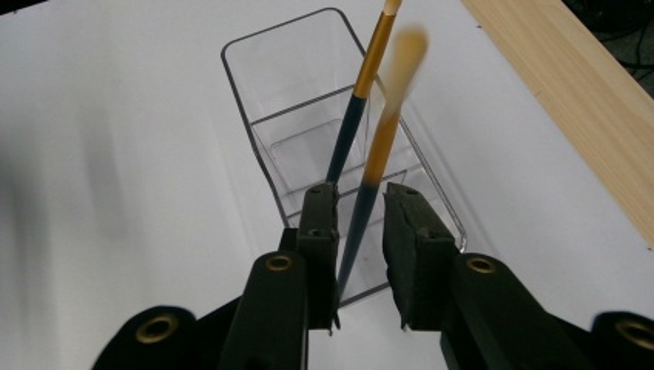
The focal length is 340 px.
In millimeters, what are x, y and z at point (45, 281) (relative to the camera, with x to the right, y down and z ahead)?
(-195, 67, 230)

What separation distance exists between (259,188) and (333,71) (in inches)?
3.88

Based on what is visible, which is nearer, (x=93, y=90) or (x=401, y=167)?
(x=401, y=167)

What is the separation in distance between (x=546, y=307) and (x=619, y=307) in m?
0.044

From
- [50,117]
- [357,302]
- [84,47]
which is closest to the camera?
[357,302]

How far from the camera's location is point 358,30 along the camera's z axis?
11.30 inches

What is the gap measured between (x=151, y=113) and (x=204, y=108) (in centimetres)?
4.4

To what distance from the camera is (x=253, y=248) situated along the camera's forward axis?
8.92 inches

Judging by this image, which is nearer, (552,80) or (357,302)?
(357,302)

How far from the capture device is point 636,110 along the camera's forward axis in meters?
0.274

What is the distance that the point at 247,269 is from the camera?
0.222 m

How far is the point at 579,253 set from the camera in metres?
0.214

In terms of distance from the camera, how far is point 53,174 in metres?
0.258

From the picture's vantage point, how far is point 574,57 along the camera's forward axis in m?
0.293

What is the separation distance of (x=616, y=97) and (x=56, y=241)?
45.3 cm

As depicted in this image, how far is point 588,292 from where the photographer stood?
20.5cm

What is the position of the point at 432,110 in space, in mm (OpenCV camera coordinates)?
(81, -58, 257)

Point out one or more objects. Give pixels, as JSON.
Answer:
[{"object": "clear organiser", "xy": [255, 76]}]
